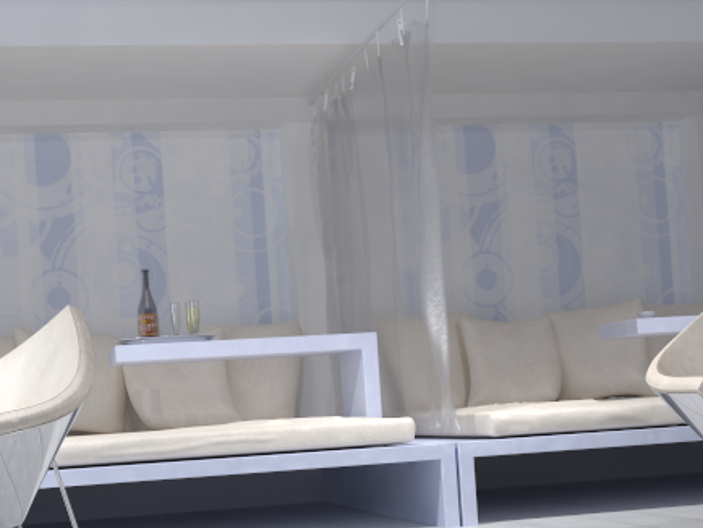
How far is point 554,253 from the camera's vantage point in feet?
25.0

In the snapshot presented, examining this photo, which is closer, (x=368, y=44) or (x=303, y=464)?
(x=303, y=464)

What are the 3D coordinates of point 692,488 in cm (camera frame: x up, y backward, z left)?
(-99, -628, -150)

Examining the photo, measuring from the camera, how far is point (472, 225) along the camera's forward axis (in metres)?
7.53

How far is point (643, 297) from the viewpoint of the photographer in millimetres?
7716

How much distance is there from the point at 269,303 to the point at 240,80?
117 cm

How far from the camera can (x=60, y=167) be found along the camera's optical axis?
23.2 ft

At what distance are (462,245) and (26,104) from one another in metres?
2.31

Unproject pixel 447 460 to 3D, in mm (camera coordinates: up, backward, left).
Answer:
(-699, -5066, -342)

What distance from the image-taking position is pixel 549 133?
7.70m

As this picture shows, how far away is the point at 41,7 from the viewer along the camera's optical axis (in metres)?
5.94

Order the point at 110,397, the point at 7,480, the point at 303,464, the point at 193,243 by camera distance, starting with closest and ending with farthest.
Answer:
the point at 7,480 → the point at 303,464 → the point at 110,397 → the point at 193,243

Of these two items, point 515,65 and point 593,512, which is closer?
point 593,512

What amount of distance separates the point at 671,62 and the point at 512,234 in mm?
1212

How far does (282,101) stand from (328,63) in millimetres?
662

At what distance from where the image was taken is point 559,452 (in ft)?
23.9

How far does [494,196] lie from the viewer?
758 centimetres

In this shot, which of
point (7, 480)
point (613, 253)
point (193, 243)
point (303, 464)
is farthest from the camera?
point (613, 253)

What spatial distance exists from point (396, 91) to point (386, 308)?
2.94 feet

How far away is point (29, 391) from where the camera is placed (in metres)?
3.63

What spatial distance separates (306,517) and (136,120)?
7.21ft

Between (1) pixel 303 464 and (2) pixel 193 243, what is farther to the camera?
(2) pixel 193 243

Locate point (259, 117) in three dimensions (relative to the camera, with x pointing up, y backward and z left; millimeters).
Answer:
(717, -7130, 451)
